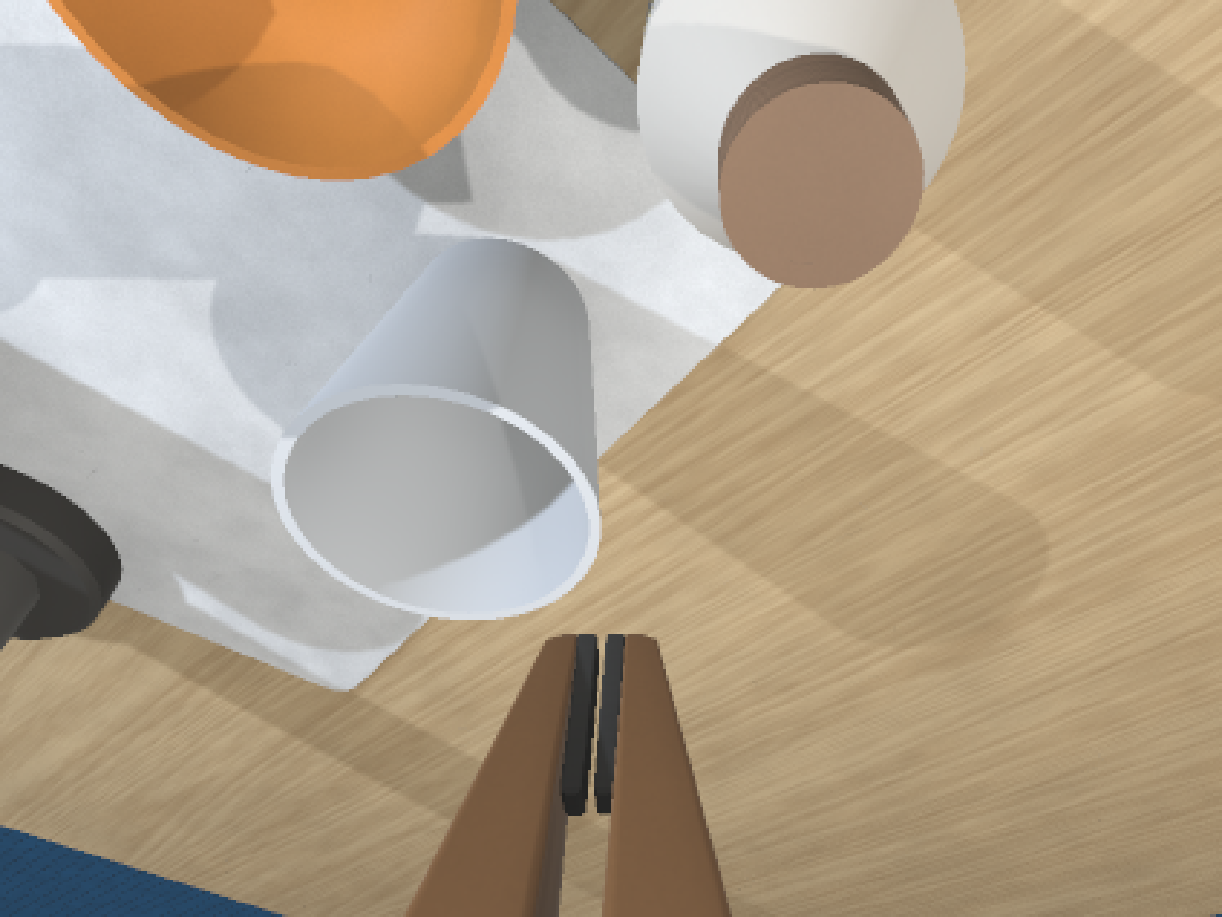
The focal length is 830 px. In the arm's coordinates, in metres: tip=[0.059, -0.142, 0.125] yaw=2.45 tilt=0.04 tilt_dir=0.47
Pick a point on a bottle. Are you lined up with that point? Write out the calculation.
Bottle: pixel (799, 125)
Going straight down, the gripper lands at: (658, 114)
Gap right in the picture ≈ 0.024 m
Gap up in the picture ≈ 0.038 m
Picture right, in the arm's axes = (cos(yaw), sin(yaw)) = (cos(2.45), sin(2.45)) = (-0.770, 0.638)
Picture up, in the arm's axes = (-sin(yaw), cos(yaw)) = (-0.638, -0.770)
Move = gap right · picture right + gap up · picture up = 0.024 · (-0.770, 0.638) + 0.038 · (-0.638, -0.770) = (-0.043, -0.014) m
Goal = tip + move = (0.059, -0.142) + (-0.043, -0.014) = (0.016, -0.156) m
Distance to move = √((-0.043)² + (-0.014)²) = 0.045 m
Lined up (within 0.02 m)? 0.045 ≥ 0.02, so no
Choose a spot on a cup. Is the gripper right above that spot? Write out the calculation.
Cup: pixel (451, 468)
Going straight down, the gripper lands at: (658, 114)
Gap right in the picture ≈ -0.065 m
Gap up in the picture ≈ -0.090 m
Picture right, in the arm's axes = (cos(yaw), sin(yaw)) = (cos(2.45), sin(2.45)) = (-0.770, 0.638)
Picture up, in the arm's axes = (-sin(yaw), cos(yaw)) = (-0.638, -0.770)
Move = gap right · picture right + gap up · picture up = -0.065 · (-0.770, 0.638) + (-0.090) · (-0.638, -0.770) = (0.107, 0.028) m
Goal = tip + move = (0.059, -0.142) + (0.107, 0.028) = (0.166, -0.114) m
Distance to move = √(0.107² + 0.028²) = 0.111 m
Lined up (within 0.02 m)? 0.111 ≥ 0.02, so no
